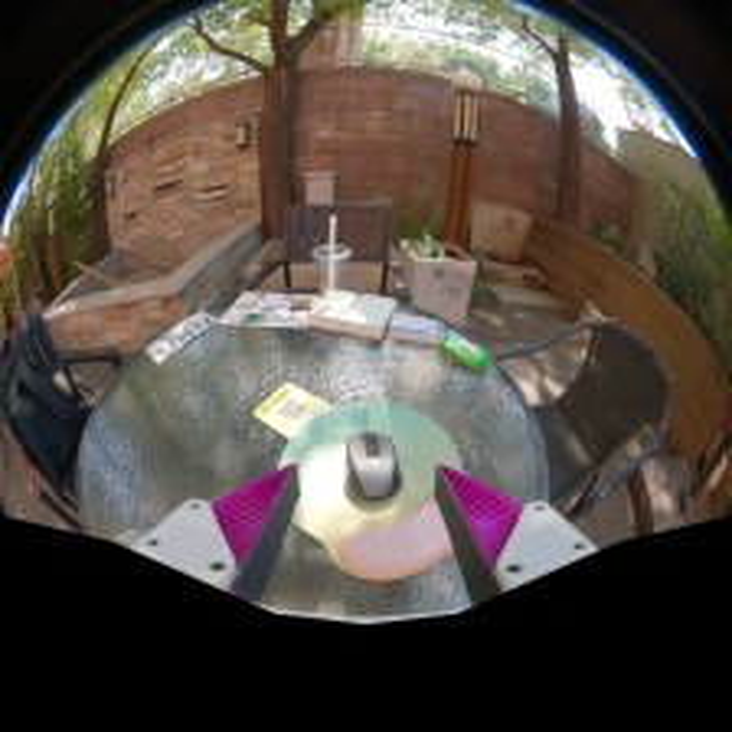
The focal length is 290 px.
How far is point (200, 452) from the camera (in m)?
0.33
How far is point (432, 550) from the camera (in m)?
0.24
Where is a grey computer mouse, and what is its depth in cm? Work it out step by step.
Position in the image: (370, 462)
Edge pixels: (348, 465), (397, 465)
Size in the image = 397 - 348 = 49 px
True size ≈ 5.4 cm
Depth = focal length × true size / size in the image = 290 × 5.4 / 49 = 32.0 cm
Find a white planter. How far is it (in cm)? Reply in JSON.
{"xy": [442, 289], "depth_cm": 179.5}
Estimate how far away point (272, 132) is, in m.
2.07
